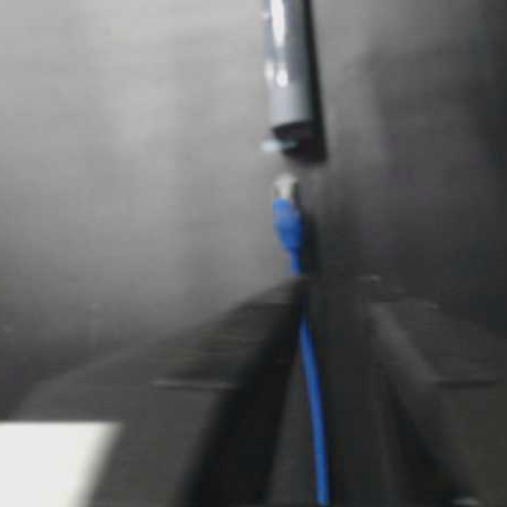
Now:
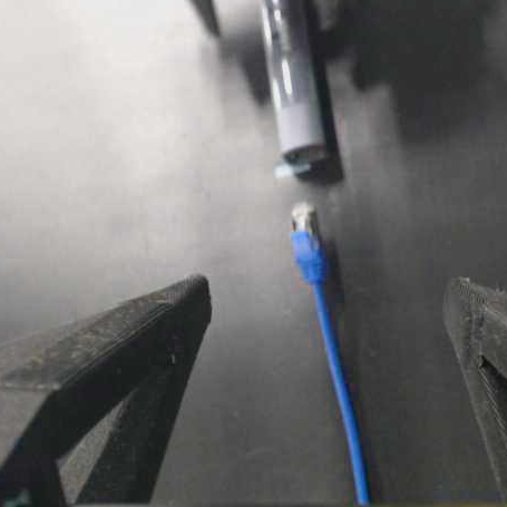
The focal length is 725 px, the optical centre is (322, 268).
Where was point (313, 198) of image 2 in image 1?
[296, 175]
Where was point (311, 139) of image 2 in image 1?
[300, 119]
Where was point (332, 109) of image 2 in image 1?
[321, 91]
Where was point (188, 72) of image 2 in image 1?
[185, 46]
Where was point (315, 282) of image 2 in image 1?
[293, 251]
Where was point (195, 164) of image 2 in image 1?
[185, 133]
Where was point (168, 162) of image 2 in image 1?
[159, 128]
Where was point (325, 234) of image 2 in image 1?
[305, 209]
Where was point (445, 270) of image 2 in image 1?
[415, 250]
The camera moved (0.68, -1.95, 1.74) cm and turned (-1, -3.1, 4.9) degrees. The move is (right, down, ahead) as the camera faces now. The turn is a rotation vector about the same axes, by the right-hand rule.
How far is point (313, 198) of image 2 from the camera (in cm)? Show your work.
In image 1: (296, 175)
Lens distortion: small
Without the rotation = (296, 175) rotated by (1, 3.1, -4.9) degrees = (327, 163)
Disparity in y = 163 - 198 = -35 px
Pixels from centre = 163 - 268 = -105 px
Depth = (focal length * move down - pixels from centre * move ahead) / disparity = (725 * (-1.95) - (-105) * 1.74) / (-35) = (-1413.75 - (-182.7)) / (-35) = -1231.05 / (-35) = 35.2 cm
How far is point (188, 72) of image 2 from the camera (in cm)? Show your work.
In image 1: (185, 46)
Lens distortion: small
Without the rotation = (185, 46) rotated by (1, 3.1, -4.9) degrees = (206, 45)
Disparity in y = 45 - 72 = -27 px
Pixels from centre = 45 - 268 = -223 px
Depth = (focal length * move down - pixels from centre * move ahead) / disparity = (725 * (-1.95) - (-223) * 1.74) / (-27) = (-1413.75 - (-388.02)) / (-27) = -1025.73 / (-27) = 38.0 cm
